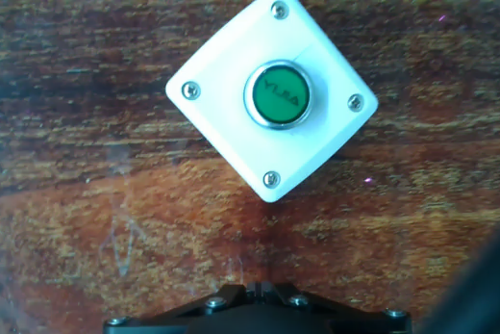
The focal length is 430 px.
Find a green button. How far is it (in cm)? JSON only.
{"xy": [272, 96], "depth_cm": 18.0}
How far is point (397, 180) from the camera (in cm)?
28.1
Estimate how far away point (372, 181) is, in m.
0.279
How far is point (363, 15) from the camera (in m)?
0.268
